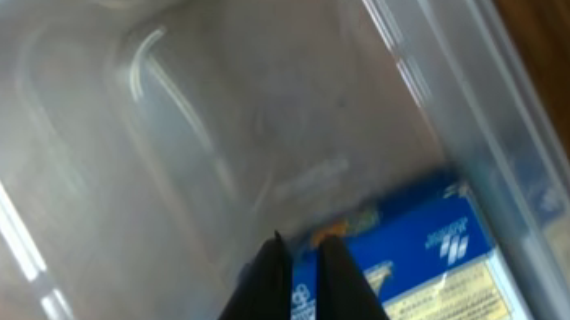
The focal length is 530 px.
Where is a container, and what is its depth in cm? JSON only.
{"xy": [233, 57], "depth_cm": 22.4}
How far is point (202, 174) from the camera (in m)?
0.228
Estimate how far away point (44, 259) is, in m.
0.231
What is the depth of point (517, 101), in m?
0.229
